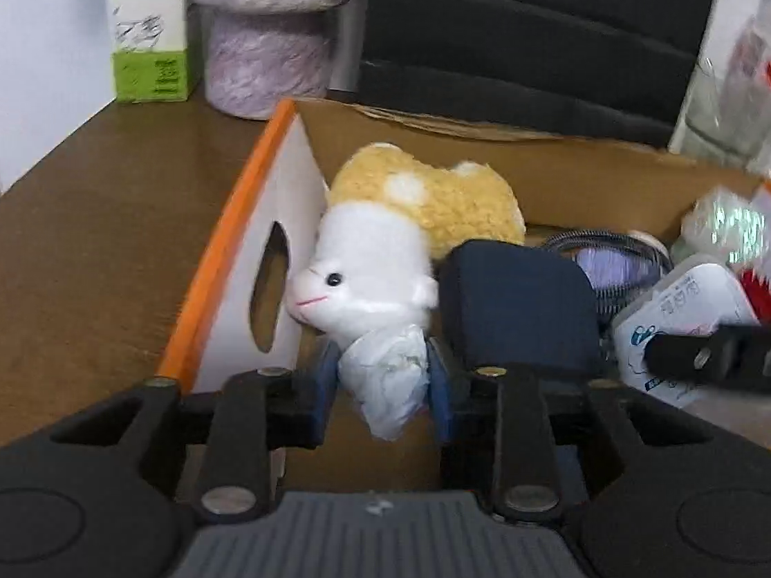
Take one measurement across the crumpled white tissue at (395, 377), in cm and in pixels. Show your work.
Physical size ≈ 2.1 cm
Edges: (355, 400), (427, 360)
Apparent size = √((427 − 355)² + (400 − 360)²) = 82 px
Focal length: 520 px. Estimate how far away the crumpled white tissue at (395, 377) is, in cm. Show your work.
Distance from the camera = focal length × physical size ÷ apparent size = 520 × 2.1 ÷ 82 = 13.3 cm
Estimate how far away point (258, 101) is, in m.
0.402
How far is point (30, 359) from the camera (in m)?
0.201
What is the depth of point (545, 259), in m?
0.226
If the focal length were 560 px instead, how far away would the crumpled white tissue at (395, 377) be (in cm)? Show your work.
Distance from the camera = focal length × physical size ÷ apparent size = 560 × 2.1 ÷ 82 = 14.3 cm
